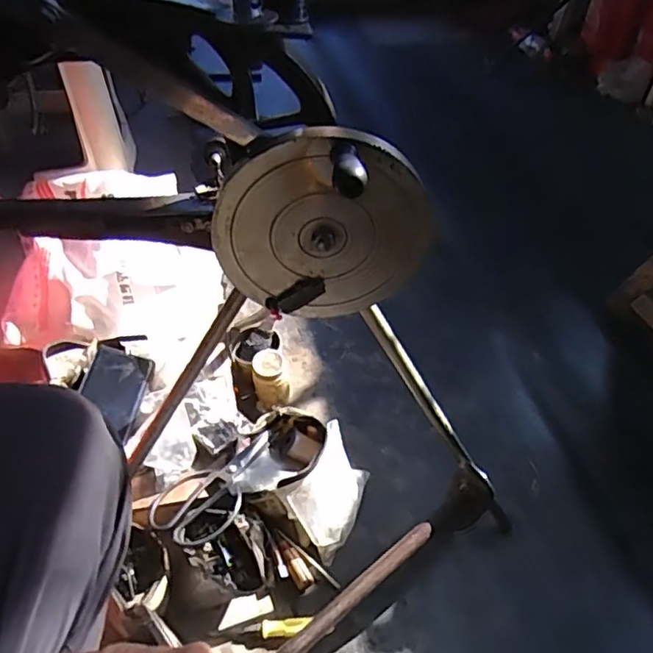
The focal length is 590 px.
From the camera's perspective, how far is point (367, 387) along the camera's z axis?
874 mm

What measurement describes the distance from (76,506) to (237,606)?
1.250ft

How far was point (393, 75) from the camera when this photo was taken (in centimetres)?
159.4

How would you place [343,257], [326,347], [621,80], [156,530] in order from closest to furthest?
[343,257] < [156,530] < [326,347] < [621,80]

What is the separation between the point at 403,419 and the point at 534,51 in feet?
3.783

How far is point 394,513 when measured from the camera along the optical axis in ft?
2.534

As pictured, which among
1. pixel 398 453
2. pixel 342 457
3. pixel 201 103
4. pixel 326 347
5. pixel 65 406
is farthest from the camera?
pixel 326 347

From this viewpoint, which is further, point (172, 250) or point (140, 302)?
point (172, 250)

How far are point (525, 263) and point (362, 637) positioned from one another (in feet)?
2.351

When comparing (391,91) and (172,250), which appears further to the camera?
(391,91)

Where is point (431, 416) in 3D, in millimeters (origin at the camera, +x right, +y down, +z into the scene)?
(111, 95, 627)

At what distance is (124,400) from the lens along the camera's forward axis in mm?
700

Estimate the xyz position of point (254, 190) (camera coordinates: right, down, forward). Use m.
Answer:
(-0.052, -0.097, 0.424)

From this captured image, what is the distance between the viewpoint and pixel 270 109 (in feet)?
1.377

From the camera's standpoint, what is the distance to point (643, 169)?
133.9 centimetres

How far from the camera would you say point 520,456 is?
2.766ft

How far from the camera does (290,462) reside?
0.707 meters

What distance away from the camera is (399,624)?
66.9 cm

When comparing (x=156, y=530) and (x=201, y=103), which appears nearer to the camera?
(x=201, y=103)

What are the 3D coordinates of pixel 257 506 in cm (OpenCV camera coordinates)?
(-8.0, 20.7, 68.2)

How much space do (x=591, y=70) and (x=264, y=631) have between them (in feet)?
4.801

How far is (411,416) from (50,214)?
0.561m

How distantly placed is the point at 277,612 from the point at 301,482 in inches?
5.83
